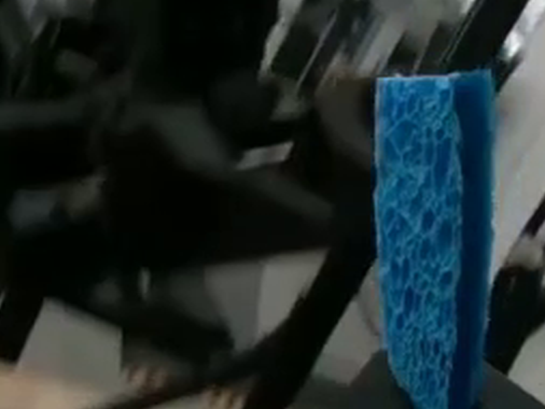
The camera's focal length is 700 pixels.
Comparing how far the sponge at pixel (434, 240) and the point at (89, 205) are from the camera, the farther is the point at (89, 205).
Between the point at (423, 293) and the point at (78, 48), the greater distance from the camera belongs to the point at (78, 48).
For the point at (246, 134) versus the point at (76, 33), the deeper object is the point at (76, 33).
The sponge at pixel (434, 240) lies at a distance from the point at (76, 33) of about 29.4 cm.
